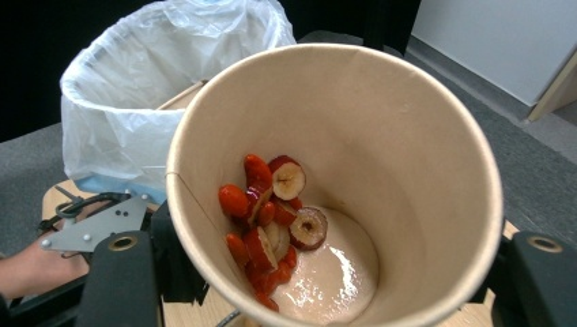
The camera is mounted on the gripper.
[request] What's nearer the camera in this picture, point (471, 220) or point (520, 134)?
[reply] Point (471, 220)
[request] Which is farther away in this picture, point (474, 102) or point (353, 145)?
[reply] Point (474, 102)
[request] Which one is more distant from the lens: point (547, 104) or point (136, 97)?
[reply] Point (547, 104)
[request] depth from camera for point (535, 156)
[reply] About 120cm
